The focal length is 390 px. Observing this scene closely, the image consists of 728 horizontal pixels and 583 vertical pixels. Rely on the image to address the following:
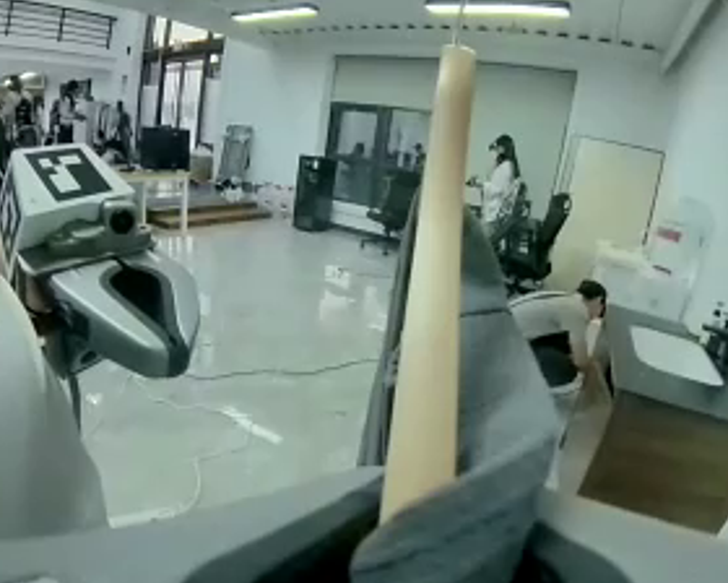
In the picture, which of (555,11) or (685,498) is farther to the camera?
(555,11)

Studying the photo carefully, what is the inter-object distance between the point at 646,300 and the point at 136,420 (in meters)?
2.543

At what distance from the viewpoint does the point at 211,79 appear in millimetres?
5465

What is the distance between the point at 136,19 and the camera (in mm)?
5006

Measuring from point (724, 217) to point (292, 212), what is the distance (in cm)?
496.3

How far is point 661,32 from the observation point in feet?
8.531

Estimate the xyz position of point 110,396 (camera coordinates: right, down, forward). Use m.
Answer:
(-1.201, 0.499, 1.714)

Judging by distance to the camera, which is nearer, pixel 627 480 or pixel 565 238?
pixel 627 480

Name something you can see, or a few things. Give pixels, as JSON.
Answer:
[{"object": "hanger", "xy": [427, 305]}]

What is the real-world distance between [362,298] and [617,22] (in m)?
3.527

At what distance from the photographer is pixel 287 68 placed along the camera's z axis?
5.138 m

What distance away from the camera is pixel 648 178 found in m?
3.132

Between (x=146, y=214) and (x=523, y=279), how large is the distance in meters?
4.366

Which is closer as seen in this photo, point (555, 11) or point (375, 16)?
point (555, 11)

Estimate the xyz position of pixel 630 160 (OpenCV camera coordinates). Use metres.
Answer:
(2.602, -1.292, 3.200)

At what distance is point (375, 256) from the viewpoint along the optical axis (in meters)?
4.457

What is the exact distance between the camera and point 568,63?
3456 mm

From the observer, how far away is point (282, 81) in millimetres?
5223
